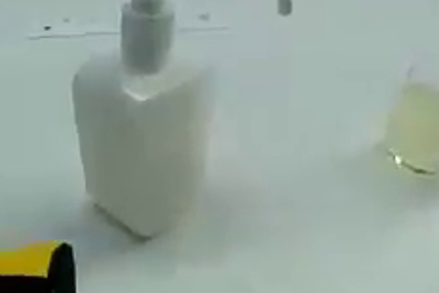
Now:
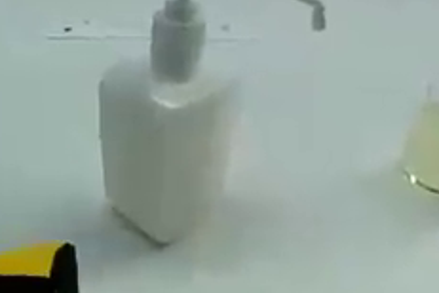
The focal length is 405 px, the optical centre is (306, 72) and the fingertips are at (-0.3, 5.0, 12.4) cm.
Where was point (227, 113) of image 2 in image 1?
[202, 102]
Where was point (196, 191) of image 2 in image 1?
[176, 182]
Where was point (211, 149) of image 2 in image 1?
[190, 139]
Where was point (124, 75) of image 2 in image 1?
[96, 70]
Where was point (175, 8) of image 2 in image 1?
[142, 0]
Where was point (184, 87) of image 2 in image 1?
[154, 78]
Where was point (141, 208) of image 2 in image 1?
[122, 203]
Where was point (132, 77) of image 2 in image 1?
[104, 71]
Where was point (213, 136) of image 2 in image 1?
[191, 126]
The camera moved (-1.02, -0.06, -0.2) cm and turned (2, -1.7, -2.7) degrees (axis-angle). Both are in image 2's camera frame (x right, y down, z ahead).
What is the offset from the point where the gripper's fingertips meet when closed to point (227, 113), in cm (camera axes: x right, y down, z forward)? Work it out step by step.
Same point in image 1: (202, 102)
Lens distortion: too large to triangulate
Depth ≈ 24.9 cm
Right of the camera = (x − centre x) × depth ÷ focal length = (227 − 306) × 24.9 ÷ 405 = -4.9 cm
Down from the camera = (y − centre y) × depth ÷ focal length = (113 − 72) × 24.9 ÷ 405 = 2.5 cm
Offset = (right, down, depth) − fingertips = (-4.9, 2.5, 24.9) − (-0.3, 5.0, 12.4) = (-4.6, -2.5, 12.5) cm
Would the fingertips close on that exact spot? no
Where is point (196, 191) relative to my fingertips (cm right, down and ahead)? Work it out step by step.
Same point in image 1: (176, 182)
Lens distortion: too large to triangulate
Depth ≈ 25.1 cm
Right of the camera ≈ -7.2 cm
Down from the camera ≈ 7.8 cm
Offset = (right, down, depth) − fingertips = (-7.2, 7.8, 25.1) − (-0.3, 5.0, 12.4) = (-6.9, 2.8, 12.7) cm
Would the fingertips close on that exact spot? no
